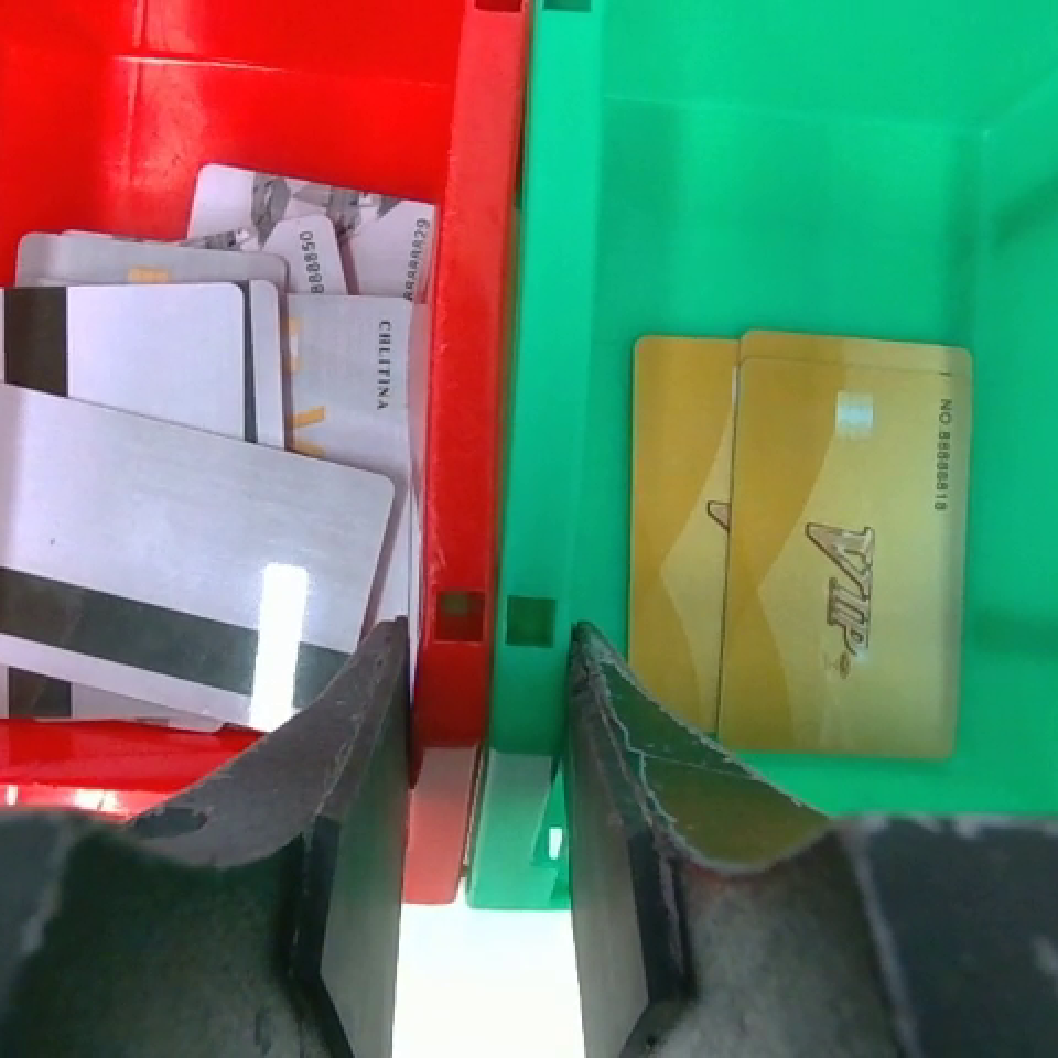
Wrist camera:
What's the end-to-end length of the sleeved pale credit card at (849, 468)?
3.5 inches

To pick up the sleeved pale credit card at (849, 468), how wide is it across?
2.0 inches

Find the real distance, not the image one, between the green bin at (1012, 177) and the sleeved pale credit card at (849, 468).
2.8 inches

